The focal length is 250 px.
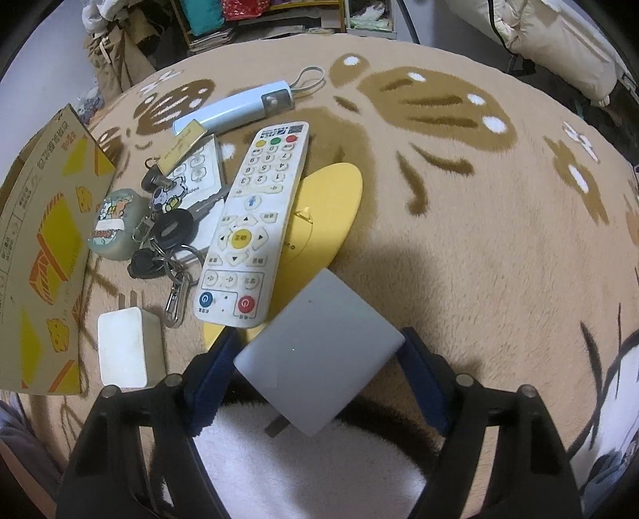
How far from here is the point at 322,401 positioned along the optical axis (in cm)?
9.0

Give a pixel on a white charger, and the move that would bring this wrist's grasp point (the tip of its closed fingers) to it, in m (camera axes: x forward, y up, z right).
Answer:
(124,351), offset (-0.023, -0.015, -0.117)

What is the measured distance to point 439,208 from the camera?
5.43 inches

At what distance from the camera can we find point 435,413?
0.210 ft

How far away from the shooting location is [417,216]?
0.138 meters

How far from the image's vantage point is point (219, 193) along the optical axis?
143mm

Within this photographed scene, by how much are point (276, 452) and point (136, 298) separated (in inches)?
5.27

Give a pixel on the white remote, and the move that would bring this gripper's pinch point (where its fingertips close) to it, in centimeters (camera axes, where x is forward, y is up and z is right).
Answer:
(256, 224), offset (-0.9, 5.7, -3.2)

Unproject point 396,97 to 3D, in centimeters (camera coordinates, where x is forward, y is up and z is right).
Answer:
(18.1, 15.7, 7.3)

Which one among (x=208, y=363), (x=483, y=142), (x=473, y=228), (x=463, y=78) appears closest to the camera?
(x=208, y=363)

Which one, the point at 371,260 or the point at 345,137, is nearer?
the point at 371,260

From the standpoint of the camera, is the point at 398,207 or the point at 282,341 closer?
the point at 282,341

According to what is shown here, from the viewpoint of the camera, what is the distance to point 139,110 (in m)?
0.229

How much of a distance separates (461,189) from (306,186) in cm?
10.5

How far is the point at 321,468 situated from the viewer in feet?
0.314

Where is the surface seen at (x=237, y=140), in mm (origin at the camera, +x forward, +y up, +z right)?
(178, 104, -68)

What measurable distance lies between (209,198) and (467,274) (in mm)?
162

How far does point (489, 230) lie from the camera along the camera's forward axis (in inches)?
5.08

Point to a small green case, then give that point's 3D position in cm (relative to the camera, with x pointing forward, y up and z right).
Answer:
[116,224], at (13.4, 3.0, -14.8)

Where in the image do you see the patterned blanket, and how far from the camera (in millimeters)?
(479, 240), 128 millimeters

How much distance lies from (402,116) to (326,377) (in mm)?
199
